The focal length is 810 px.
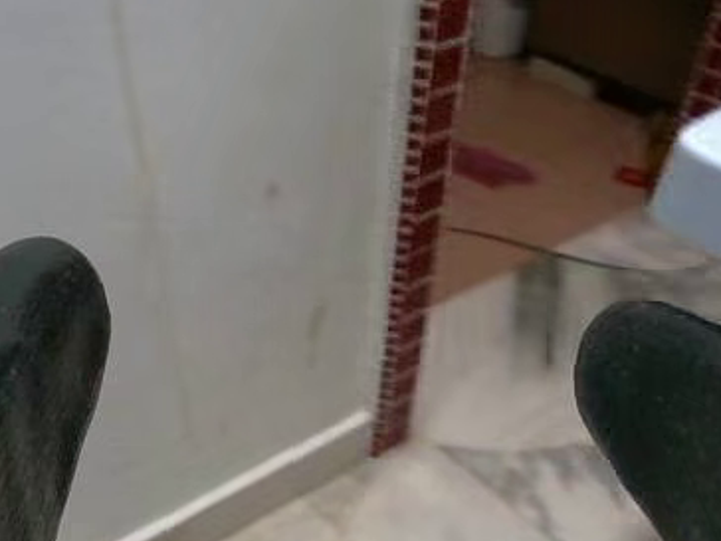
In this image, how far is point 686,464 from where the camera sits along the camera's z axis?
3.35 inches

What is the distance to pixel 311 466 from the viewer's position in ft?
3.365

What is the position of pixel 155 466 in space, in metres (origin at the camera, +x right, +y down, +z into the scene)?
(-0.225, 0.213, 0.858)

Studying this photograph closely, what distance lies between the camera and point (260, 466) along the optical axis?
977mm

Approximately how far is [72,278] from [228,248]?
2.282ft

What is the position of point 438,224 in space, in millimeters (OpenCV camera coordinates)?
(86, -53, 927)

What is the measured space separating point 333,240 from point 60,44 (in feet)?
1.244

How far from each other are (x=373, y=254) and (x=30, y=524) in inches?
33.38

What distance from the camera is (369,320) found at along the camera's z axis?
0.975 metres

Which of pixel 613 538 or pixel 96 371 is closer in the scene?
pixel 96 371

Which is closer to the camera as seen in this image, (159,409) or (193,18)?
(193,18)

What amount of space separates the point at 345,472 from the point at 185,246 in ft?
1.541

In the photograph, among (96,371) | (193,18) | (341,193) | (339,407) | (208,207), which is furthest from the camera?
(339,407)

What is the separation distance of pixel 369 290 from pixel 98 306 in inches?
33.61

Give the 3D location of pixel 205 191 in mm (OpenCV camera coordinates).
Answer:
(-144, -73, 722)

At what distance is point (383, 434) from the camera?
107.7cm

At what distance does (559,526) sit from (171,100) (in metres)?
0.734

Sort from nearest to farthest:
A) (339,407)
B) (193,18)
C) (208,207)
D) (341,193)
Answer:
(193,18)
(208,207)
(341,193)
(339,407)

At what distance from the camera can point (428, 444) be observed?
1.127m

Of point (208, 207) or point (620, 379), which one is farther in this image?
point (208, 207)

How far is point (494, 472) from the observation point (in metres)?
1.100

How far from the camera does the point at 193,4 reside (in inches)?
24.44

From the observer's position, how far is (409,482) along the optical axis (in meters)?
1.076
